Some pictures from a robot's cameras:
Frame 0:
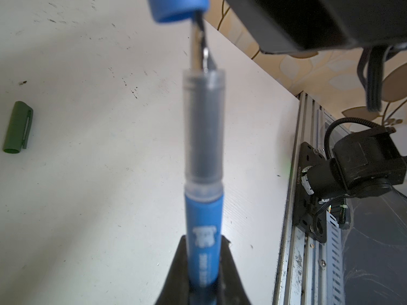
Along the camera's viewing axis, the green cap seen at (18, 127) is 19.6 centimeters out.
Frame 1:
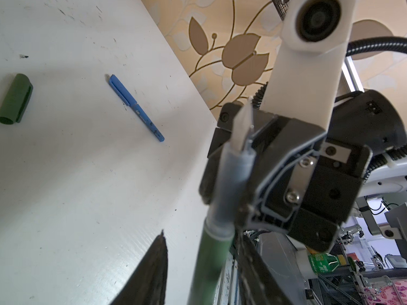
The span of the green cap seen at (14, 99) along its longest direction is 5.7 centimeters.
